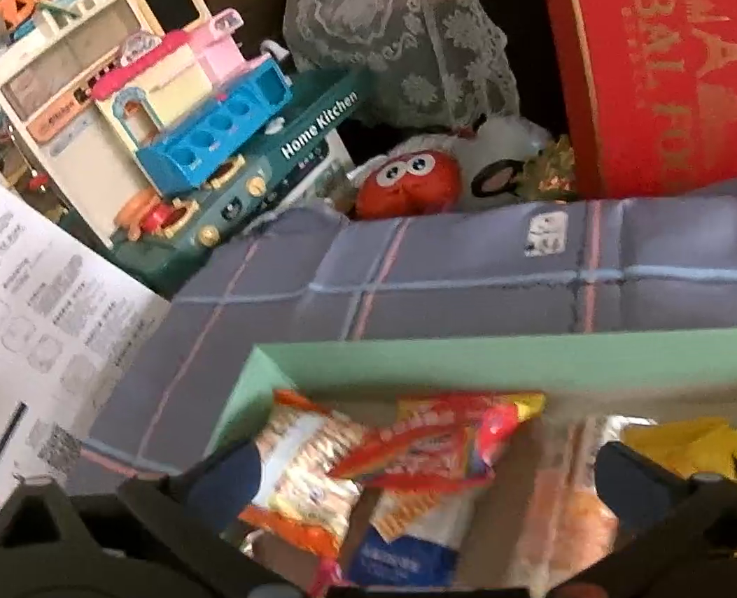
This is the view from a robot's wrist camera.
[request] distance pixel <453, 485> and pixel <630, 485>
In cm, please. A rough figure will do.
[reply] It's about 13 cm.
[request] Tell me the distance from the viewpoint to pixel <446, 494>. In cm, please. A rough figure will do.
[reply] Its depth is about 23 cm.
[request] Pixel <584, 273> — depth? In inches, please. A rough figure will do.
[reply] Roughly 12 in from the viewpoint.
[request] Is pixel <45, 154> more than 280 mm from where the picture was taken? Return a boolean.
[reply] True
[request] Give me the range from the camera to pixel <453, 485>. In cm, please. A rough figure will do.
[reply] The depth is 21 cm.
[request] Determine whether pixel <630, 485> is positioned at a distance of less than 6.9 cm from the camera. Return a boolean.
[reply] False
